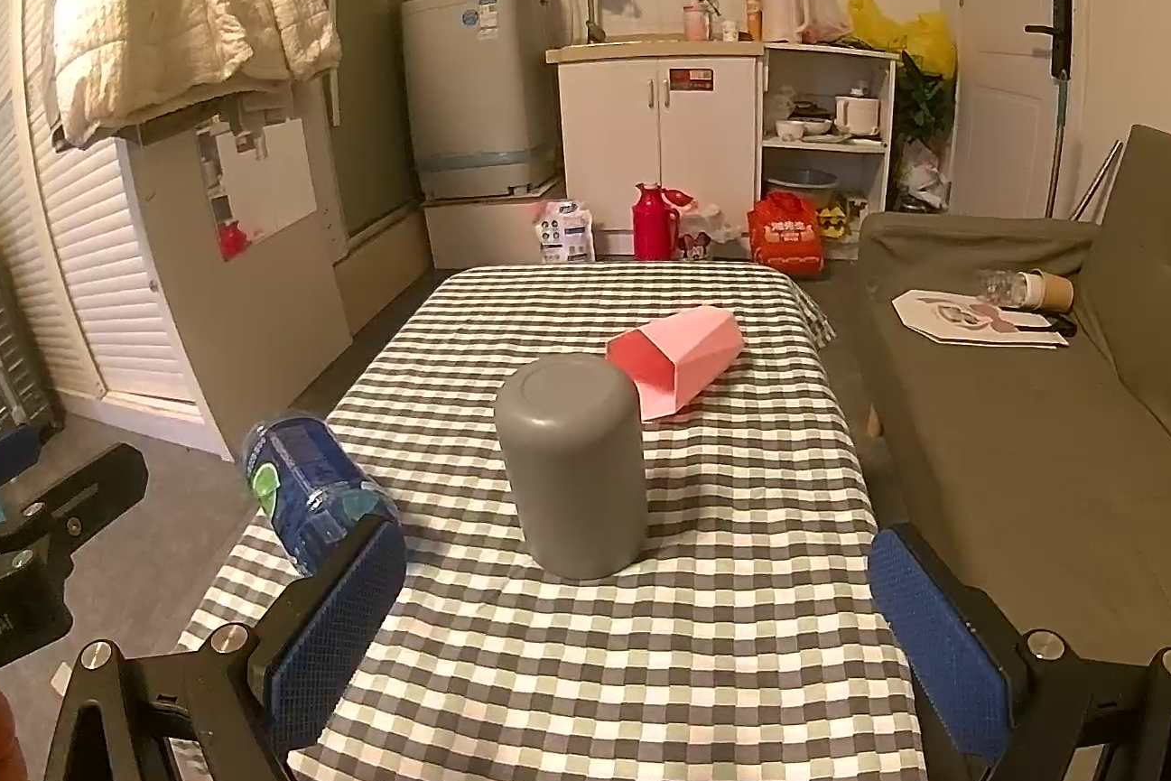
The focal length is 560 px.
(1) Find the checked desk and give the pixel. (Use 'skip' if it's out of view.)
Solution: (x=641, y=676)
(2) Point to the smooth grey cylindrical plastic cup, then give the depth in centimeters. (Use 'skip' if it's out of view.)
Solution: (x=571, y=469), 23.8 centimetres
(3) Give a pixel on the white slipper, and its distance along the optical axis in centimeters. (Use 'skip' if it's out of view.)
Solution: skip
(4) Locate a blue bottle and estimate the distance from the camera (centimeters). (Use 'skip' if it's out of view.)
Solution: (x=311, y=491), 24.0 centimetres
